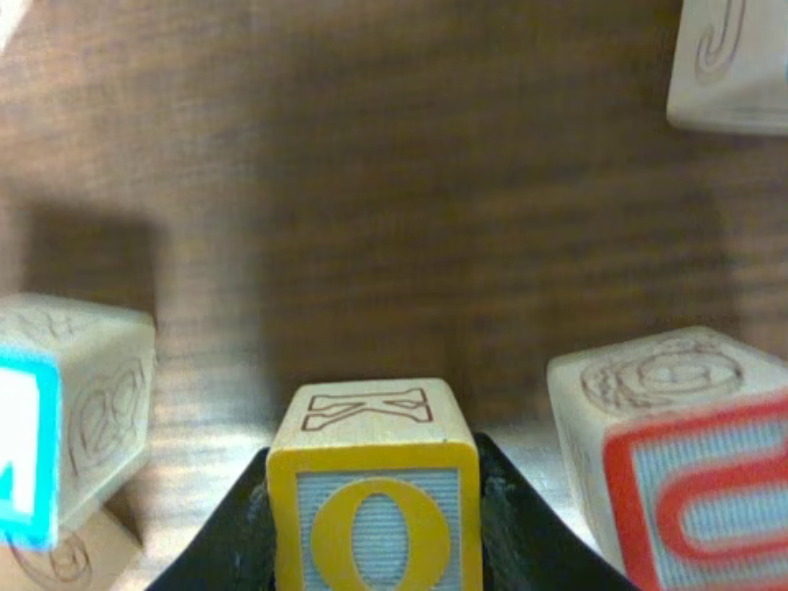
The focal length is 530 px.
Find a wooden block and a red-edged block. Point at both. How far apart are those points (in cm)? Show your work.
Wooden block: pixel (373, 476), depth ~ 7.8 cm
Red-edged block: pixel (731, 475), depth ~ 6.9 cm
Offset in the image plane ~ 4.6 cm
Depth offset = 7.8 - 6.9 = 0.9 cm
Total distance = sqrt(offset in the image plane**2 + depth offset**2) = sqrt(4.6**2 + 0.9**2) = 4.7 cm
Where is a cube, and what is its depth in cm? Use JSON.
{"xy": [15, 375], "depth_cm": 7.7}
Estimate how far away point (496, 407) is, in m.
0.102
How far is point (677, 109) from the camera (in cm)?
8.6
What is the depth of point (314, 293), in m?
0.102
